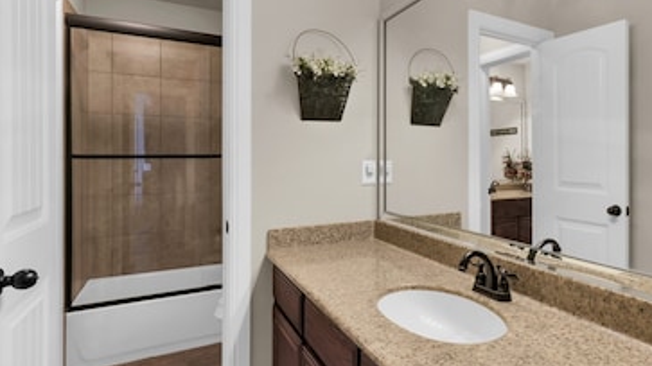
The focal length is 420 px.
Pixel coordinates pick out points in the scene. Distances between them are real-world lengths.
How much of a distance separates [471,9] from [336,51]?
744 mm

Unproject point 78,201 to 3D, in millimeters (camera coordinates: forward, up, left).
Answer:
(3077, -119, 1511)

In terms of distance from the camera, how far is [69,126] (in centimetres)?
298

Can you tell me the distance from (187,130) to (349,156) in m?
1.79

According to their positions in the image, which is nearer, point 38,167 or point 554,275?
point 554,275

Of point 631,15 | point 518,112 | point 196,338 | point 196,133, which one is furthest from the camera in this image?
point 196,133

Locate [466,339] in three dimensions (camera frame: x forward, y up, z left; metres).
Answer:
(1.17, -0.46, -0.42)

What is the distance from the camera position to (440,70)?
1693 mm

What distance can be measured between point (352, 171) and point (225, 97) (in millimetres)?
660

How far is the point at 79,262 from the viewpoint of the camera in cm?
303

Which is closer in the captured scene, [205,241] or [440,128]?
[440,128]

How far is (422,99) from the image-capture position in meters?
1.81

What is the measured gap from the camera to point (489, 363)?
0.78 meters

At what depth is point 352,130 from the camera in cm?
208

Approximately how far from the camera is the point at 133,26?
10.4 ft

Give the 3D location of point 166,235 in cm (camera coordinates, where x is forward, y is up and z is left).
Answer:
(337, -39, 110)

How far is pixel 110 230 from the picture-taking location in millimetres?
3217

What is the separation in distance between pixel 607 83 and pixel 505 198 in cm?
51

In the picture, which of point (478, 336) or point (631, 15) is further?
point (478, 336)

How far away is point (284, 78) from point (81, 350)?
1972 millimetres

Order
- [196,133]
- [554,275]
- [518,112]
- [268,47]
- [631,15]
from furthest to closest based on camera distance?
[196,133]
[268,47]
[518,112]
[554,275]
[631,15]

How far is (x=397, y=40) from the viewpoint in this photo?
77.1 inches

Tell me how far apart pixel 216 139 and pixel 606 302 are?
3.04 metres
